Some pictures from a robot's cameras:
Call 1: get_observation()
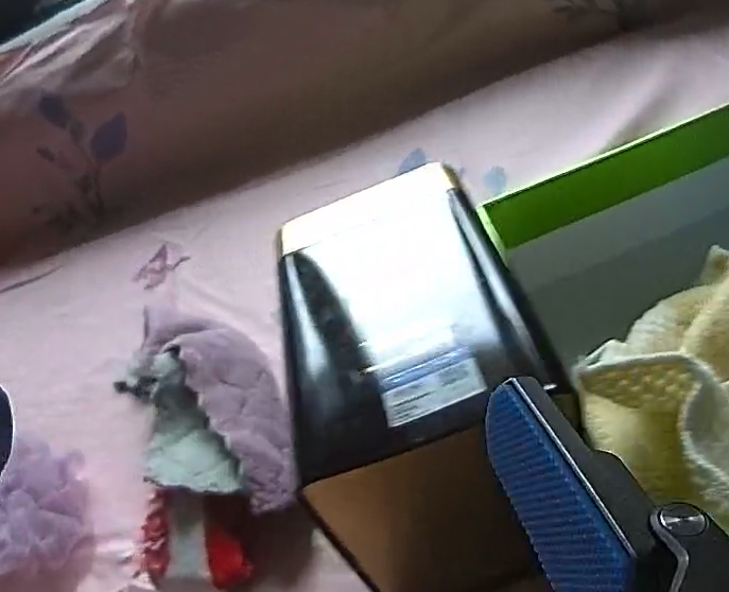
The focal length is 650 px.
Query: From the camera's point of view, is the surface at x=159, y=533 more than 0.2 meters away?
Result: yep
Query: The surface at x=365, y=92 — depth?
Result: approximately 0.61 meters
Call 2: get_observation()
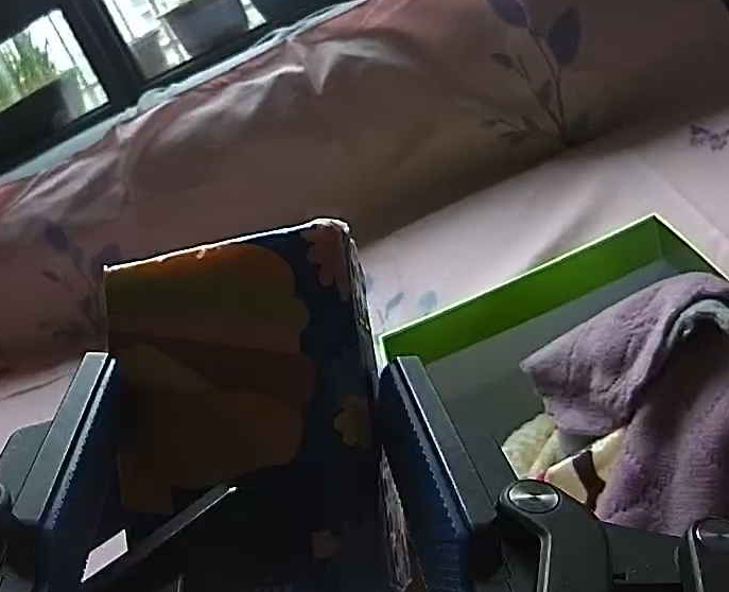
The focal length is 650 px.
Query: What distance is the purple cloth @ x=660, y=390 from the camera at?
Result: approximately 0.24 meters
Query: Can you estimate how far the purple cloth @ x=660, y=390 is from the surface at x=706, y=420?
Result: approximately 0.03 meters
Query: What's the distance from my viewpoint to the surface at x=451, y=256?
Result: approximately 0.59 meters
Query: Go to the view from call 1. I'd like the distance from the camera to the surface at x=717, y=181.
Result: approximately 0.35 meters
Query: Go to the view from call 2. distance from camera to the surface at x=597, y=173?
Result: approximately 0.59 meters
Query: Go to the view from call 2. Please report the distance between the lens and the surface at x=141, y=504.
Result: approximately 0.11 meters
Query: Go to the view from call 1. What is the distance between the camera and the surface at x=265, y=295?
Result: approximately 0.47 meters
